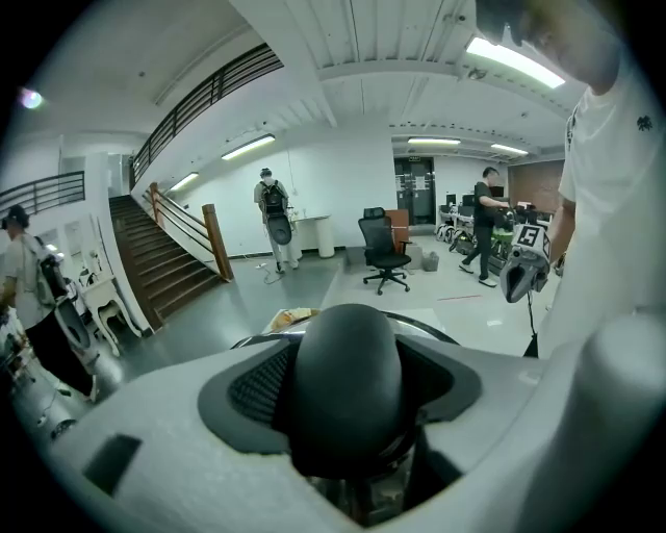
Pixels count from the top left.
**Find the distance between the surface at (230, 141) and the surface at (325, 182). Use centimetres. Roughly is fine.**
About 215 cm, straight-line.

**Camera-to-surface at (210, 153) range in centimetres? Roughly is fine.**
244 cm.

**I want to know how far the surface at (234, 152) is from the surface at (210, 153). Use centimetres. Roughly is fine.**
They're about 94 cm apart.

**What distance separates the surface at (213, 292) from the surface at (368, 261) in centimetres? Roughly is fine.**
The distance is about 232 cm.

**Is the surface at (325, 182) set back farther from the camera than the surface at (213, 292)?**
yes

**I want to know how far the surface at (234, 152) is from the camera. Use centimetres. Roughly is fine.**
224 cm.

